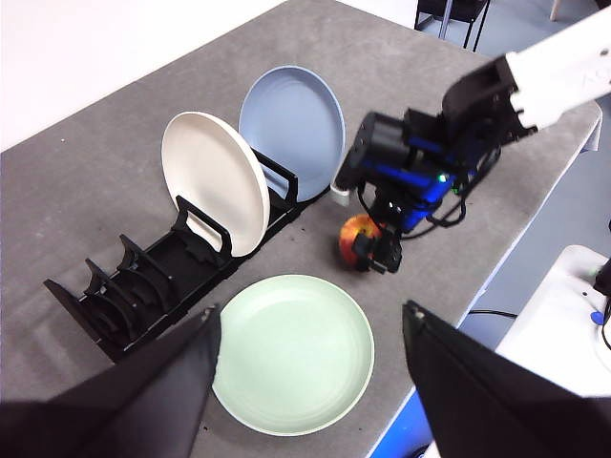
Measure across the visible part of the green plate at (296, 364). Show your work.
Actual size: about 19.6 cm
Edges: (286, 435), (304, 276)
Size in the image = sqrt((304 - 286)^2 + (435 - 276)^2) = 160 px
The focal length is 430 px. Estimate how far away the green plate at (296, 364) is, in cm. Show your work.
Depth = focal length * actual size / size in the image = 430 * 19.6 / 160 = 52.7 cm
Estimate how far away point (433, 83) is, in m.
0.891
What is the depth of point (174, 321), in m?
0.569
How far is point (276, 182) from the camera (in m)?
0.686
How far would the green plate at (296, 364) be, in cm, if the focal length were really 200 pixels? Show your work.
Depth = focal length * actual size / size in the image = 200 * 19.6 / 160 = 24.5 cm
